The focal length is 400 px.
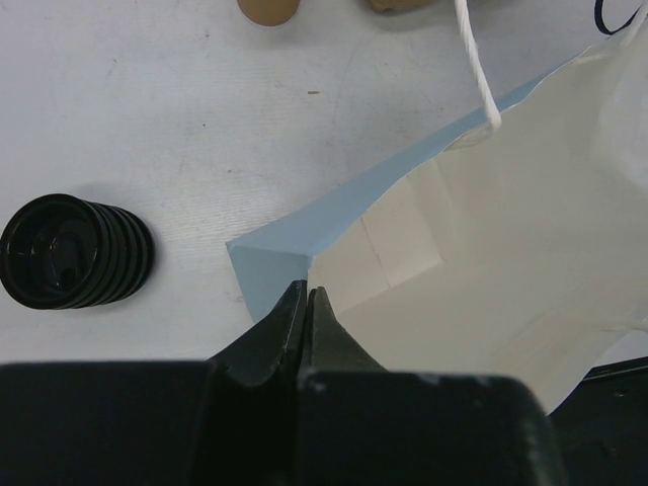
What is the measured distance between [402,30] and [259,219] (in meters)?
0.268

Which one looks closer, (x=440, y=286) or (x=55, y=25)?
(x=440, y=286)

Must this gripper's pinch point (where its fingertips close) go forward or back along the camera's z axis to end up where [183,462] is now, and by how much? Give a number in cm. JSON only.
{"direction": "back", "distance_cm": 11.8}

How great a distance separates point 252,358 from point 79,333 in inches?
14.60

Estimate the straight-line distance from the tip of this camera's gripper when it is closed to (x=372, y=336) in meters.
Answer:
0.116

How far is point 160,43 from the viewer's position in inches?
15.89

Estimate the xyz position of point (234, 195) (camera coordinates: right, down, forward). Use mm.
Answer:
(-89, -53, 406)

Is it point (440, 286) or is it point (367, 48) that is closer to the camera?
point (440, 286)

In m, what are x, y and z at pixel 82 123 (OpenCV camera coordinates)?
(-0.235, -0.122, 0.387)

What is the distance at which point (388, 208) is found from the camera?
0.264m

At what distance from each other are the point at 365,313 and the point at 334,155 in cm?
21.7

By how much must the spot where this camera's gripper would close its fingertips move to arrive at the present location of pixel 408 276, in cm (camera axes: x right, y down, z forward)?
(6.4, 0.3, 12.1)

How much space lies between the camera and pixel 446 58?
45.1 cm

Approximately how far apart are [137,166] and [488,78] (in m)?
0.400

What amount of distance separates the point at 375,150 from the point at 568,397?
35.3 cm

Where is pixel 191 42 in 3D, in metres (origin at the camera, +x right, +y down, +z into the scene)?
(-0.135, -0.213, 0.409)

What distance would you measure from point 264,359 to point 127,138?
0.386 metres

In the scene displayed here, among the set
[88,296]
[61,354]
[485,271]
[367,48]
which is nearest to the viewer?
[485,271]

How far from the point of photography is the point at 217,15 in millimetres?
414

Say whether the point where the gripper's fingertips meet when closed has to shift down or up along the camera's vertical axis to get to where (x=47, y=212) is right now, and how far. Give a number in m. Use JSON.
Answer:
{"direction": "up", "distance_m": 0.045}

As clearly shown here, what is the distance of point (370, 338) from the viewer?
0.826ft

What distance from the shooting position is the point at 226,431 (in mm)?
43

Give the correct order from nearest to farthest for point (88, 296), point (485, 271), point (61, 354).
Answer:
point (485, 271) → point (88, 296) → point (61, 354)

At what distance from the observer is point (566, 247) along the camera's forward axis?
0.240 metres

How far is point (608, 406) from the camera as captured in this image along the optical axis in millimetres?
452

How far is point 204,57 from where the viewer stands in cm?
41.0

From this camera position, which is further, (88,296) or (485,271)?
(88,296)
